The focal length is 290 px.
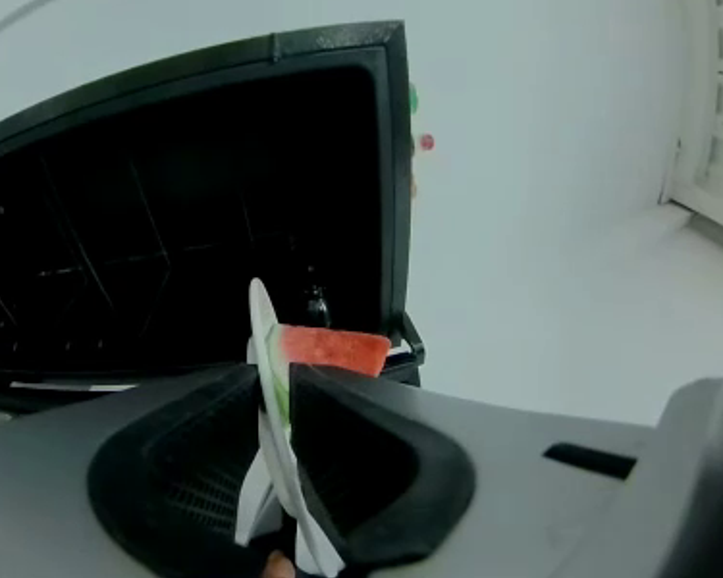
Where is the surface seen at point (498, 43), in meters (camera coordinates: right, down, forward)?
(0.356, -0.531, 0.524)

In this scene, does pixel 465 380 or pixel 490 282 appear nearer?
pixel 465 380

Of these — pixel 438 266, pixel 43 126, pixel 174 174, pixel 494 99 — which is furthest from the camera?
pixel 438 266

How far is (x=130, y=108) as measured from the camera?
15.4 centimetres

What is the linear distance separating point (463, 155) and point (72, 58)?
0.908 m

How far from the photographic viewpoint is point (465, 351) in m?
0.762

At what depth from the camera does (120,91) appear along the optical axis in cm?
14.2

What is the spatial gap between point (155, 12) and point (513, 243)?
3.415 feet

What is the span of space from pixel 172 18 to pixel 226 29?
0.117m

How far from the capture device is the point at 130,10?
0.906 feet

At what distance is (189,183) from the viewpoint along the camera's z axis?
46.4cm

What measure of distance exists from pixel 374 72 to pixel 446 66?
0.462 m

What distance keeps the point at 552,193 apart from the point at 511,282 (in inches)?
10.99

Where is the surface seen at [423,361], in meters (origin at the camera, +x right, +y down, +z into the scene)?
(0.080, 0.093, 0.392)

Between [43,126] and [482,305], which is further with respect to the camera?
[482,305]

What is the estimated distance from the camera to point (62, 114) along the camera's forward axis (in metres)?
0.131

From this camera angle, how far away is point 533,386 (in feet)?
2.203

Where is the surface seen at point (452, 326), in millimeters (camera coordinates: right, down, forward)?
(253, 108, 851)

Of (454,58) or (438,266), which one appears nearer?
(454,58)

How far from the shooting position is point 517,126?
25.32 inches

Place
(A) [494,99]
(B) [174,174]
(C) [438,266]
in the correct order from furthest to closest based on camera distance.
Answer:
(C) [438,266] > (A) [494,99] > (B) [174,174]

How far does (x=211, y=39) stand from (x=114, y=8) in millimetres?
230

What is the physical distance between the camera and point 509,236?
0.800 meters
